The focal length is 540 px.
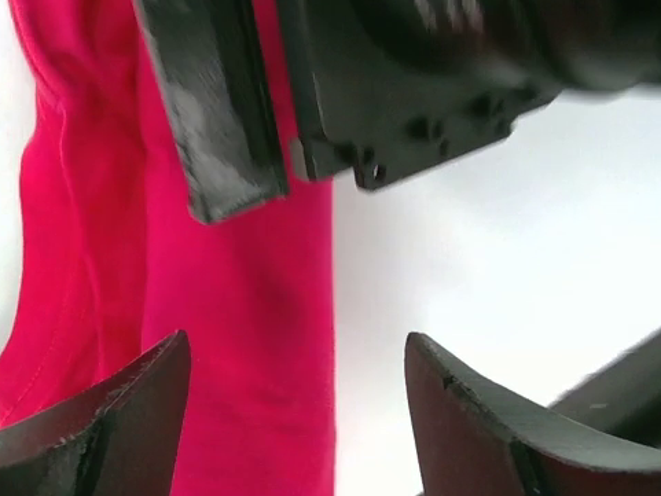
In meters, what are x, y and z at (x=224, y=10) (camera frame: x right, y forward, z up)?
(-0.021, 0.106, 0.046)

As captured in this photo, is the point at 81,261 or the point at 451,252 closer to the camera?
the point at 81,261

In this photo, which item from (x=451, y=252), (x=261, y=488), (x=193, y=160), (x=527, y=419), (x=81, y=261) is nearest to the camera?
(x=527, y=419)

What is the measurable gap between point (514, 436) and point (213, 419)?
128 mm

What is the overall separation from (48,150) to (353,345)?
0.480 feet

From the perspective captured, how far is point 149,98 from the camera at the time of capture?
0.205m

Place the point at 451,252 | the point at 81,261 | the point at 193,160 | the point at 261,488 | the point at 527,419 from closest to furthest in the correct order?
the point at 527,419 → the point at 193,160 → the point at 261,488 → the point at 81,261 → the point at 451,252

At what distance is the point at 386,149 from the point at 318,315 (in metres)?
0.090

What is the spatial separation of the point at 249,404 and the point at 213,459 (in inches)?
0.91

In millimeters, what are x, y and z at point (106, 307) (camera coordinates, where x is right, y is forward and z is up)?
(-91, 212, -24)

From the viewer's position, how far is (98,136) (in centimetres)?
20.8

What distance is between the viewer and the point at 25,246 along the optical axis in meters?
0.207

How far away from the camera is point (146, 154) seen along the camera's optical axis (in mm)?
210

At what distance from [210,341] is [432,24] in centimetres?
12.9

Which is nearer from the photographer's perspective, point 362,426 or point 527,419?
point 527,419

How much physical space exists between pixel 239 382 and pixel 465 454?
106 millimetres

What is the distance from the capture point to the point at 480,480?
88 mm

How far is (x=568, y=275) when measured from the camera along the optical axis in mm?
239

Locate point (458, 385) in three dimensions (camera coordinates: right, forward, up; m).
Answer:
(0.025, 0.105, -0.027)

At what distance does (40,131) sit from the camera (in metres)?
0.208

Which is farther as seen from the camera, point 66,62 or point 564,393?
point 564,393

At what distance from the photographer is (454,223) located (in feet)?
0.774

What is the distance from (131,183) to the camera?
8.44 inches
